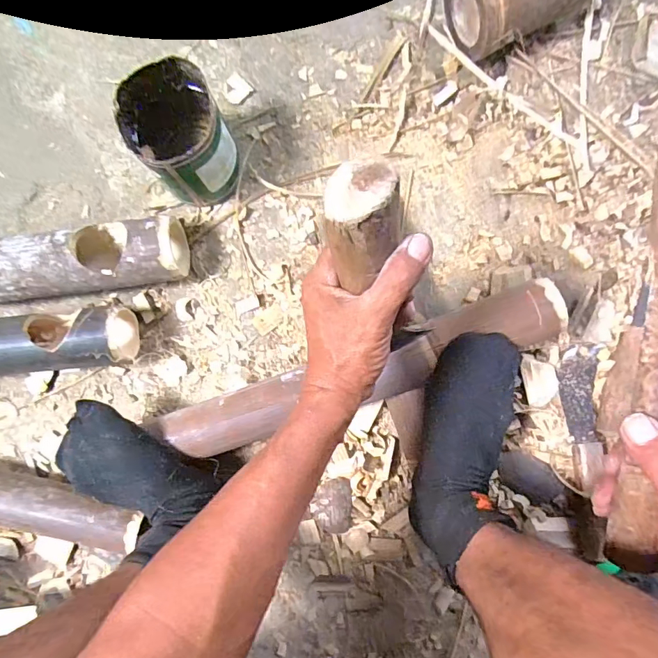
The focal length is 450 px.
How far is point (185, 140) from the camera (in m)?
0.444
